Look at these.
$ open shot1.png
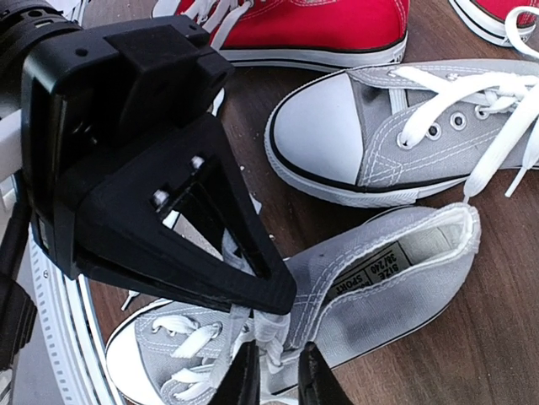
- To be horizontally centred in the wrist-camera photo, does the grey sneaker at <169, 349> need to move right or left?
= right
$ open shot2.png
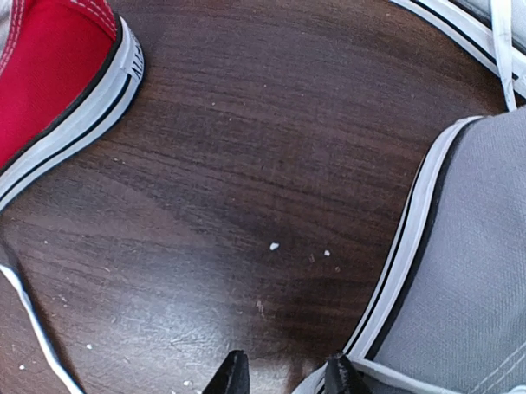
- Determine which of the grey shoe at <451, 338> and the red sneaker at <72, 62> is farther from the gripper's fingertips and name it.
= red sneaker
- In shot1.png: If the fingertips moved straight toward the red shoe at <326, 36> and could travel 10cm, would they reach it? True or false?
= False.
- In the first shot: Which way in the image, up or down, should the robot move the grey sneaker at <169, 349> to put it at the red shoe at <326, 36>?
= up
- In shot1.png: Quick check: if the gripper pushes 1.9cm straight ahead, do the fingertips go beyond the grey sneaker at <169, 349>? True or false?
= False.
